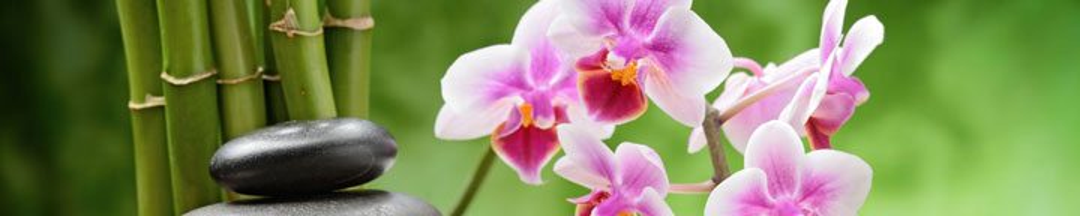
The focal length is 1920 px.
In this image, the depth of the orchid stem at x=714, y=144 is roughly 27 inches.
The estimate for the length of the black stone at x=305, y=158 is 3 inches.
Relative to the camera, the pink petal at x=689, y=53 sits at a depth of 26 inches.
